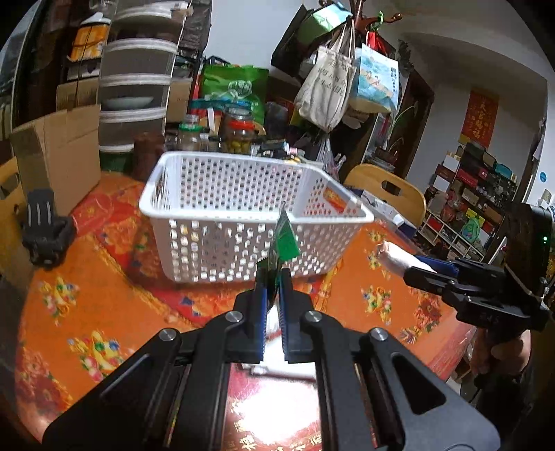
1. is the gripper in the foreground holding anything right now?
It looks like a thin, dark and green item is between its fingertips, in front of the basket.
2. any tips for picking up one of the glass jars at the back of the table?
Grip gently around the body, keep upright
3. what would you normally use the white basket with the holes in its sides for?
It's normally used for holding and storing loose household items.
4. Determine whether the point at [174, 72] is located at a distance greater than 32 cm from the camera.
yes
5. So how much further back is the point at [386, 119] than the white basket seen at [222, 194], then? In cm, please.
162.5
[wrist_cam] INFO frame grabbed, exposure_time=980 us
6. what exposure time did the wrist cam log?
980 us
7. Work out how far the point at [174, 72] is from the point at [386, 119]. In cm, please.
226.2
